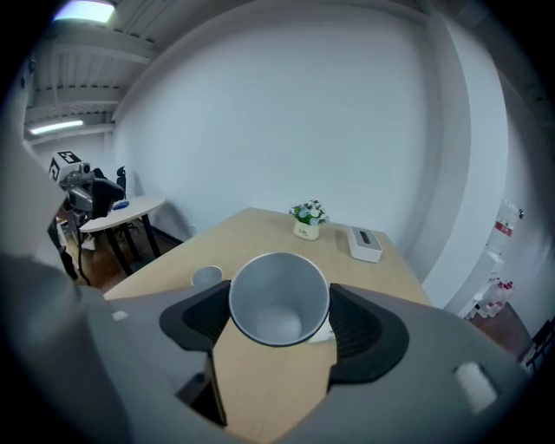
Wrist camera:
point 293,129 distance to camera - 27.5in
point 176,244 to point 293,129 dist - 80.4in
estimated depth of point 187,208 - 49.6in
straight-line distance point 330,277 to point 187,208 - 58.4in
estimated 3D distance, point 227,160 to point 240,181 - 7.6in
